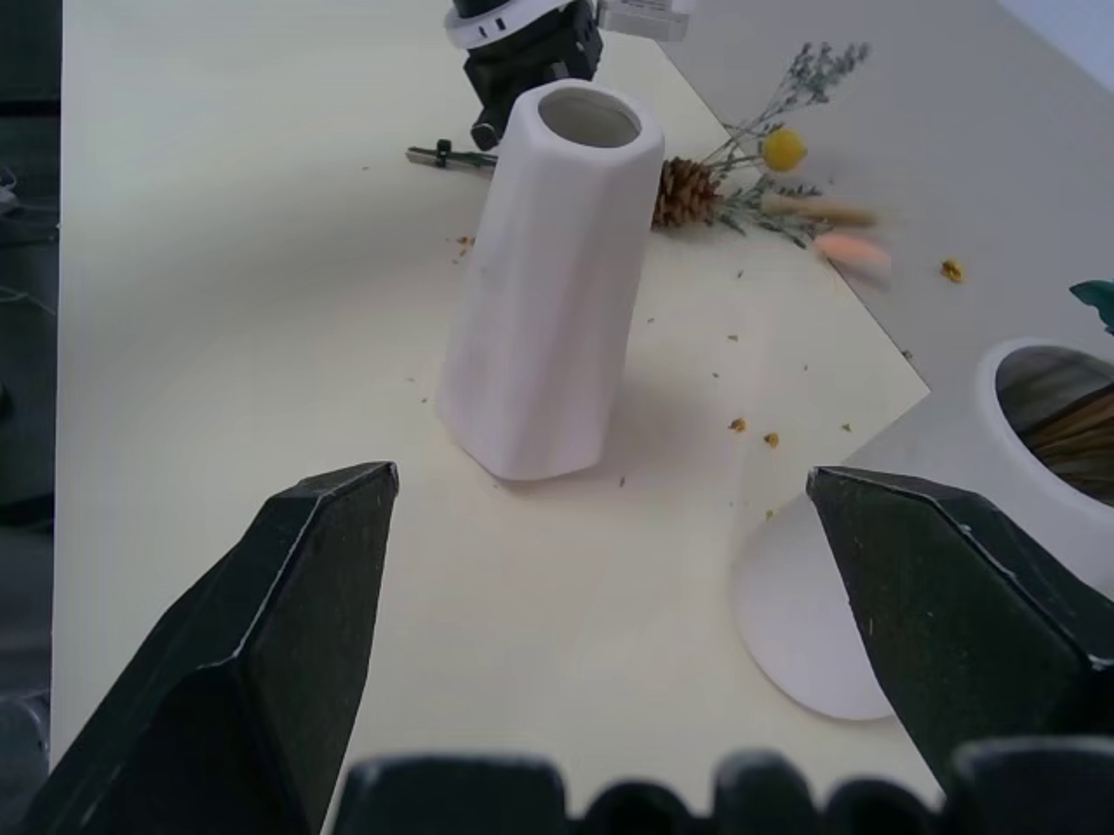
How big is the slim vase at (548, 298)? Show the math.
Real span ≈ 14.8 cm
Opposite edges: (506, 480), (599, 86)
Span in the image = sqrt((599 - 506)^2 + (480 - 86)^2) = 405 px
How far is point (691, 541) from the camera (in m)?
0.286
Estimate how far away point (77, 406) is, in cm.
26.8
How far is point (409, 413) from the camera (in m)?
0.295
